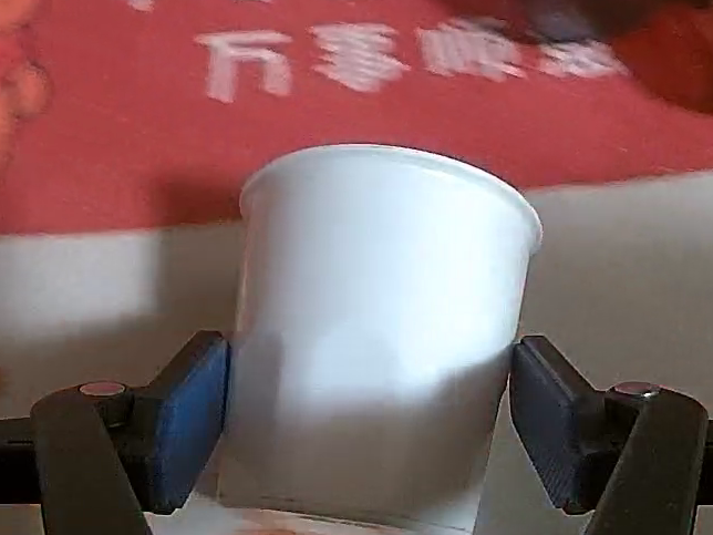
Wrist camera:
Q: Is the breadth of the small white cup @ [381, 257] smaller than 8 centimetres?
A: Yep.
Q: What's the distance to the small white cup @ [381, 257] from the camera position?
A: 13.2 centimetres.
